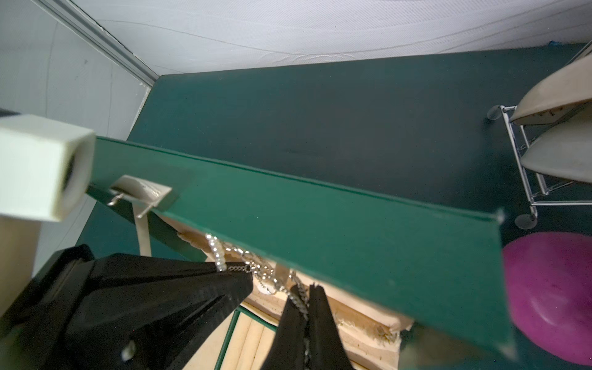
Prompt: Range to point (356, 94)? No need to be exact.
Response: 33 cm.

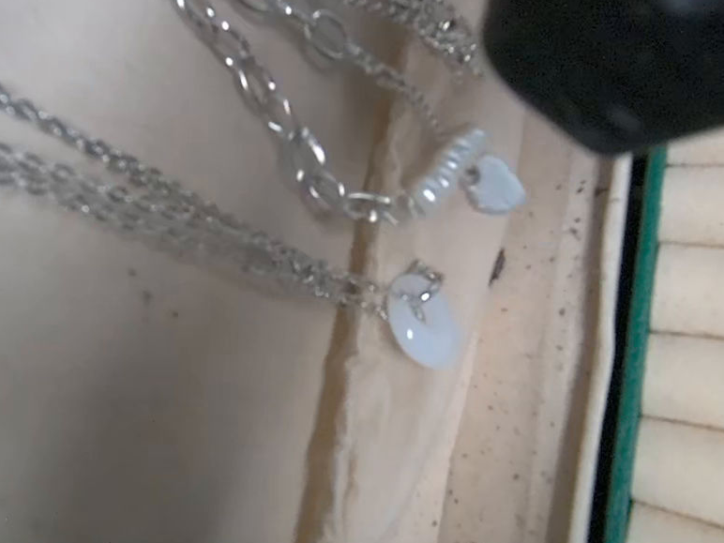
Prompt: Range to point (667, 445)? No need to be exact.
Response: 15 cm.

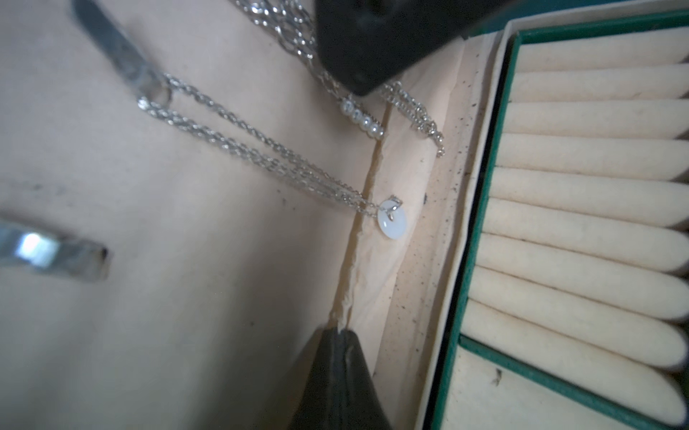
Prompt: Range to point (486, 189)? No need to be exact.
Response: 13 cm.

